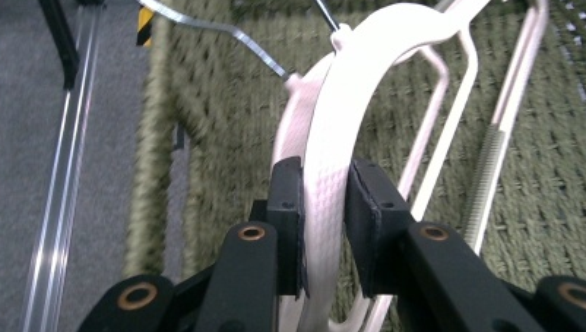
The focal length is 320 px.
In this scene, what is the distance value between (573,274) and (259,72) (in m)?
0.23

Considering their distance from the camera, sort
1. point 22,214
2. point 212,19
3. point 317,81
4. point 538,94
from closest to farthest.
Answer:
point 317,81 → point 212,19 → point 538,94 → point 22,214

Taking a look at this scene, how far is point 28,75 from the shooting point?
3.660ft

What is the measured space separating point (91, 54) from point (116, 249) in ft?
2.35

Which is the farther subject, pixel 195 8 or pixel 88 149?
pixel 88 149

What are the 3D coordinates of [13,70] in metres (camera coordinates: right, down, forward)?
(-1.003, -0.341, 1.124)

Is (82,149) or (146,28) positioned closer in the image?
(82,149)

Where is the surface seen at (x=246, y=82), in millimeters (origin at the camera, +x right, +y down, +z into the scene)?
(-35, -61, 234)

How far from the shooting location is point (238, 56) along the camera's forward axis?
241mm

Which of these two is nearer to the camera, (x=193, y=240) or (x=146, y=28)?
(x=193, y=240)

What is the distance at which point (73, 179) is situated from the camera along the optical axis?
3.220 feet

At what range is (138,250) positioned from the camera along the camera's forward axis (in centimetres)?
8.9

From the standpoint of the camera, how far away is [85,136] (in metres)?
1.03

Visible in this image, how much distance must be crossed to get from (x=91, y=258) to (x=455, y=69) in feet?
3.35

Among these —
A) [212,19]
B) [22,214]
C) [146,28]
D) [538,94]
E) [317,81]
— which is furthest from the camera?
[146,28]

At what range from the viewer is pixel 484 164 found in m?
0.20

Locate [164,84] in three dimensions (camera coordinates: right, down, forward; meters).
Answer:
(-0.042, -0.026, 0.102)

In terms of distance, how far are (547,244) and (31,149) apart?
1.30 metres

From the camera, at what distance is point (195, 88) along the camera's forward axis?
0.14 metres

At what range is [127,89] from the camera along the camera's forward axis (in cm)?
107.5

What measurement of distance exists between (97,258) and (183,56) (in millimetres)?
980

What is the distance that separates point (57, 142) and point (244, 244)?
122.1 centimetres

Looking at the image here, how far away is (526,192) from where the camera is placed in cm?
19.9
